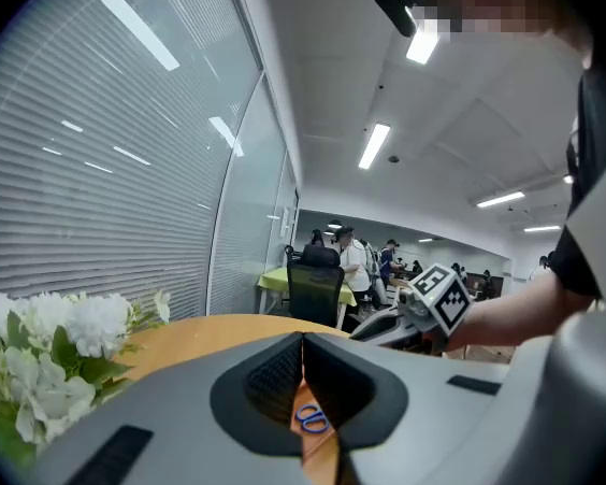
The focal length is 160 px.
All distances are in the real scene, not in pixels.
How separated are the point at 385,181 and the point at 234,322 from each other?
4.665 meters

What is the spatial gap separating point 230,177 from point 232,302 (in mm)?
921

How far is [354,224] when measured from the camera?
5.395 metres

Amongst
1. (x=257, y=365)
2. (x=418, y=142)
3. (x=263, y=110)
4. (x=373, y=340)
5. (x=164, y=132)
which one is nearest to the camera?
(x=257, y=365)

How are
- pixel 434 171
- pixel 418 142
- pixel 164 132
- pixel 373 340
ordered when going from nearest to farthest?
pixel 373 340
pixel 164 132
pixel 418 142
pixel 434 171

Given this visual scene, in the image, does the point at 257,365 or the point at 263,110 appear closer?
the point at 257,365

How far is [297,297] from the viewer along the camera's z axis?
4.214 ft

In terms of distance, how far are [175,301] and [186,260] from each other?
0.194 metres

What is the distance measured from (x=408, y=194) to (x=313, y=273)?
416.3 cm

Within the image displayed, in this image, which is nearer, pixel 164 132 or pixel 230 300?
pixel 164 132

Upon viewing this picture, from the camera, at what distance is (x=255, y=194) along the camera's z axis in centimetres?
131.8

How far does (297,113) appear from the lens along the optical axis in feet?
6.941

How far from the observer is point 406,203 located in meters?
3.961

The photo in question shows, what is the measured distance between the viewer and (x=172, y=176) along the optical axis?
1.615 ft

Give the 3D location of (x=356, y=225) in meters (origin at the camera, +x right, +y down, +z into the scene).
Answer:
(1.803, -0.595, 5.391)

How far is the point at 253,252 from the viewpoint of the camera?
58.29 inches

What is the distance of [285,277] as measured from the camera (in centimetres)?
180.9

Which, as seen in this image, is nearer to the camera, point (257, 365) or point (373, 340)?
point (257, 365)

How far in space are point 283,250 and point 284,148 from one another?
5.594 feet

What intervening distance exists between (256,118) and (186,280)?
1192 mm

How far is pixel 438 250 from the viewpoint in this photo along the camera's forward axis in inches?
199.18

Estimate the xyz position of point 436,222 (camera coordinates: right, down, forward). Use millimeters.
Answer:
(3755, -630, 3868)

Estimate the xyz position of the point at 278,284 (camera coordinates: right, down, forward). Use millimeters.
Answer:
(-258, 448, 1680)
